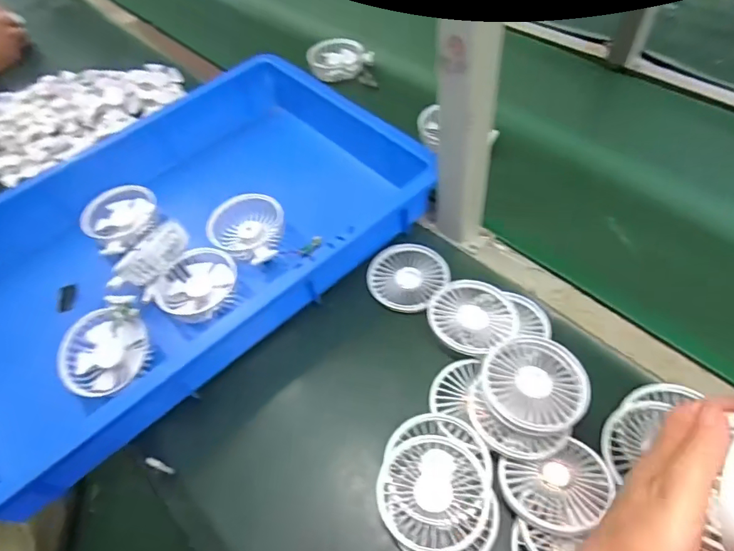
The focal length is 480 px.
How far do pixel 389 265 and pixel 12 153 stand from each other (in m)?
0.612

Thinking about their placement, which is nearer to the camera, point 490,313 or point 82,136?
point 490,313

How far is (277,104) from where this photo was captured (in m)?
0.727

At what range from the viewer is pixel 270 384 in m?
0.508

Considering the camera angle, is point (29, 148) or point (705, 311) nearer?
point (705, 311)

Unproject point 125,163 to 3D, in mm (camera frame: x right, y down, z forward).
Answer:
(-333, -155, 662)

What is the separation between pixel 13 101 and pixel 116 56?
243mm

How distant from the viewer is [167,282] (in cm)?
55.3

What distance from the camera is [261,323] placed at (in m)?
0.496

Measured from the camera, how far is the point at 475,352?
47.1cm

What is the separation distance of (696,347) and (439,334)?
13.52 inches

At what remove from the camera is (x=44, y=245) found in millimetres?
631

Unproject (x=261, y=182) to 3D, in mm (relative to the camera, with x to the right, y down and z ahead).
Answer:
(-175, -155, 797)

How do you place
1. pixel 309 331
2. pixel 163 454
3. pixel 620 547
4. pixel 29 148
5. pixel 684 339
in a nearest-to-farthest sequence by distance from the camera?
1. pixel 620 547
2. pixel 163 454
3. pixel 309 331
4. pixel 684 339
5. pixel 29 148

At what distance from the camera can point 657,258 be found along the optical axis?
0.626 m

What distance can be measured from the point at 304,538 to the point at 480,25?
1.518 feet

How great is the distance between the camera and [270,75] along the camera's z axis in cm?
70.0

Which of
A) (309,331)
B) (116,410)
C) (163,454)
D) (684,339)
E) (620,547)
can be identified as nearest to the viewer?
(620,547)

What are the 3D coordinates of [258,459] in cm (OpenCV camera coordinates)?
(-10.6, 18.1, 47.2)

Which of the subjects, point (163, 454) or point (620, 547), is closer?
point (620, 547)

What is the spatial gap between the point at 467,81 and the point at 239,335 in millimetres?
318

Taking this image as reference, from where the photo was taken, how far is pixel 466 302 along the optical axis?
503mm

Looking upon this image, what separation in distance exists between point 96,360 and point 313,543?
0.289 meters
